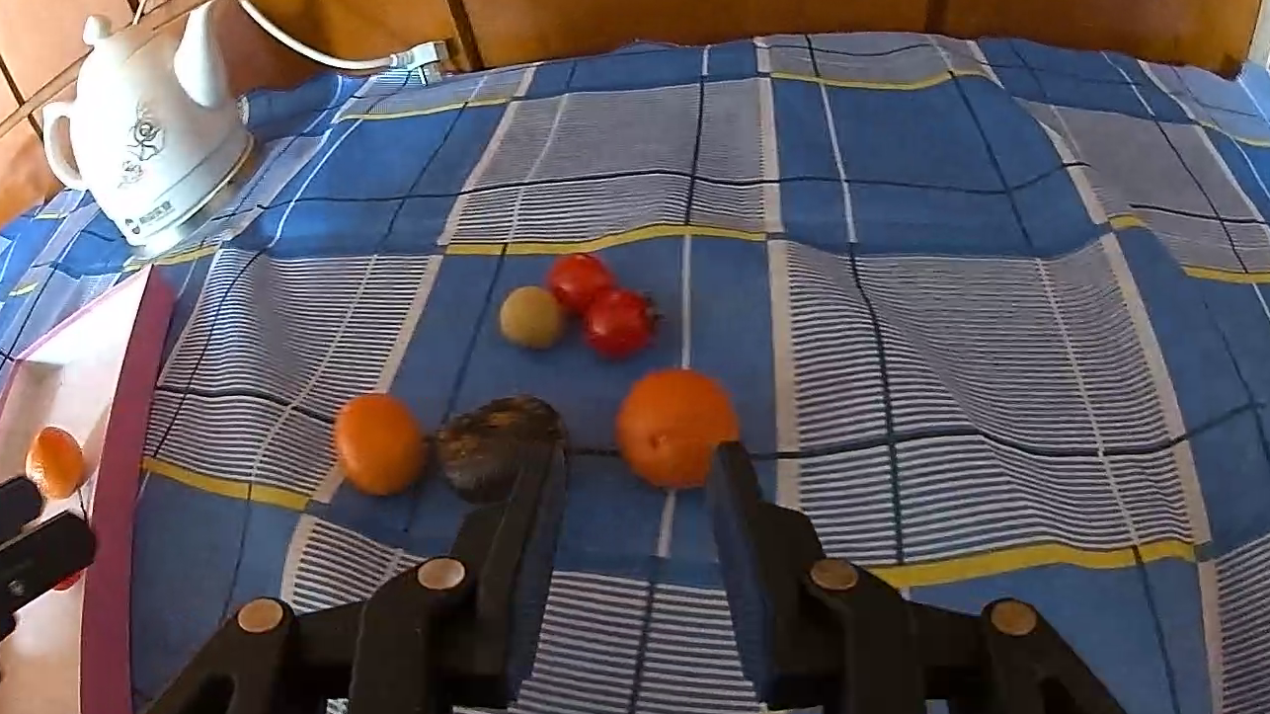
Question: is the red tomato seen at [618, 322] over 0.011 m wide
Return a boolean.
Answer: True

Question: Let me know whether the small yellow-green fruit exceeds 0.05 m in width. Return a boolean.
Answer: False

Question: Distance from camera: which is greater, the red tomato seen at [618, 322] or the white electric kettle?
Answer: white electric kettle

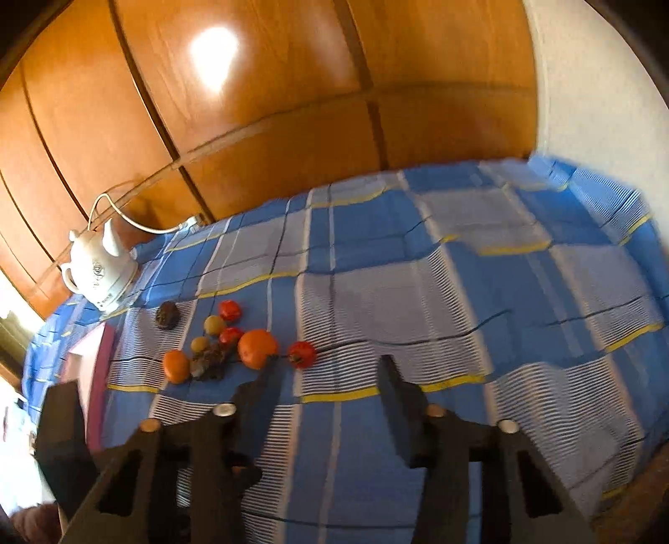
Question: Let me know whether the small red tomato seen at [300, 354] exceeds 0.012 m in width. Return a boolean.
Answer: True

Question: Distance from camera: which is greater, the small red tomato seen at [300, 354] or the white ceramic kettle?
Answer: white ceramic kettle

